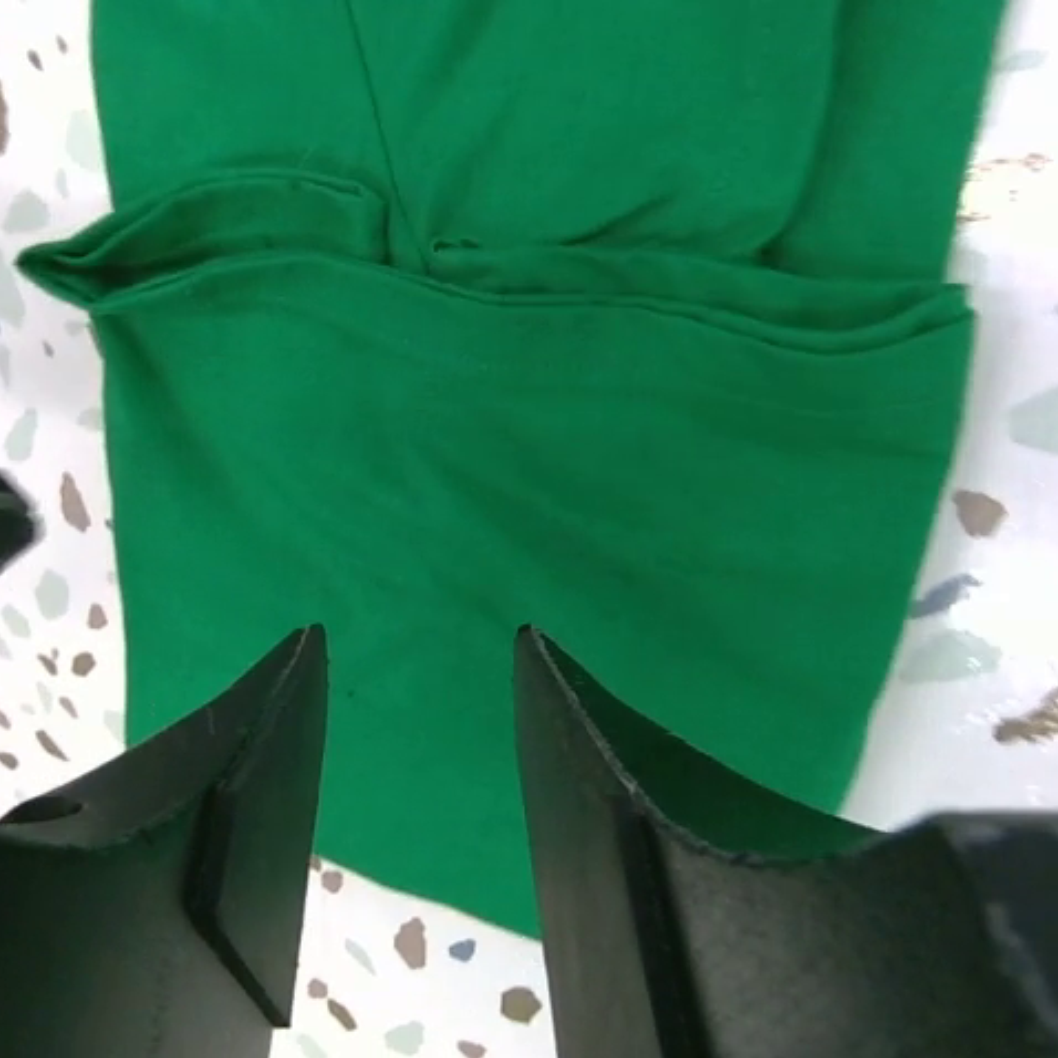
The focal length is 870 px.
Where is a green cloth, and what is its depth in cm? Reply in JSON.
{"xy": [512, 310], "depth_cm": 20.3}
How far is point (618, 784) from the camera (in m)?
0.08
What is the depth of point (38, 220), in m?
0.27
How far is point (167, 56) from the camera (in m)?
0.23
